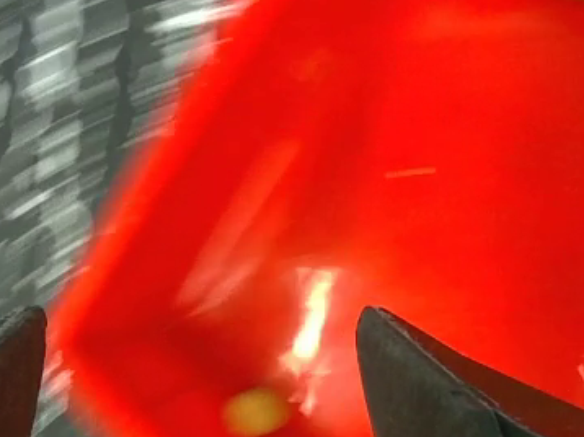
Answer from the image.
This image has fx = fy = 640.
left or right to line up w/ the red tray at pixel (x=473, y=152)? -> Right.
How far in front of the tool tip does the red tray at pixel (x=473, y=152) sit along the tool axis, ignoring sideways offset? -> 132 millimetres.
